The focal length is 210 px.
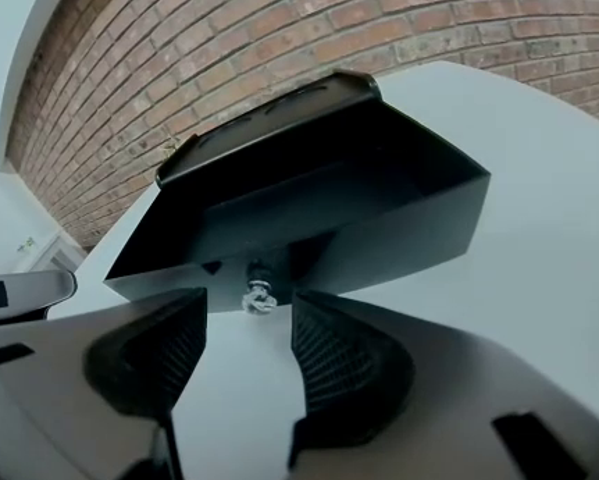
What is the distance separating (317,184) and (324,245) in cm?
11.2

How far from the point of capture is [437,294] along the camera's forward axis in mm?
116

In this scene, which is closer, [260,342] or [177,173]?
[260,342]

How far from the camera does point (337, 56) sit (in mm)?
360

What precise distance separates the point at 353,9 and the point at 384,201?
18.23 inches

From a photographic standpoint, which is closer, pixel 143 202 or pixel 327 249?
pixel 327 249

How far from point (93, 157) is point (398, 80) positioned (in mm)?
1091

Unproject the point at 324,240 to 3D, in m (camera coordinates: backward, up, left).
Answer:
(-0.105, 0.000, -0.012)

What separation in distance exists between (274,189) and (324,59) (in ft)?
1.264

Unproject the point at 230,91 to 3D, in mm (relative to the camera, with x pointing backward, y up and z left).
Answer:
(-418, 370, 164)

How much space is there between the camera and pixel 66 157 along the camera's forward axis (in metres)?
0.559

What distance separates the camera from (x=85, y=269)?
0.919 feet

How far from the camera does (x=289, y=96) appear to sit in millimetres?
238

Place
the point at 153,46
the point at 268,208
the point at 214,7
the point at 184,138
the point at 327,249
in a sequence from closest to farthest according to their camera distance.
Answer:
the point at 327,249
the point at 268,208
the point at 214,7
the point at 153,46
the point at 184,138

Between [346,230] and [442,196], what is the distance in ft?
0.161

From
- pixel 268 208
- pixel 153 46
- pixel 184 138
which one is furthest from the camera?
pixel 184 138

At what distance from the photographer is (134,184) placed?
661 mm

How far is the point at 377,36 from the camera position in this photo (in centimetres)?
32.3

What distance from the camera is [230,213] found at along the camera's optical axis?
8.63 inches

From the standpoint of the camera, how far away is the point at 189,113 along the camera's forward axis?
458 mm

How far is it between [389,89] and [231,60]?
0.365 metres

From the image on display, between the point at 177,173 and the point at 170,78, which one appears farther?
the point at 170,78

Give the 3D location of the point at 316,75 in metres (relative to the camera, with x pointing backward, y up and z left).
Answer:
(-0.395, 0.371, -0.055)
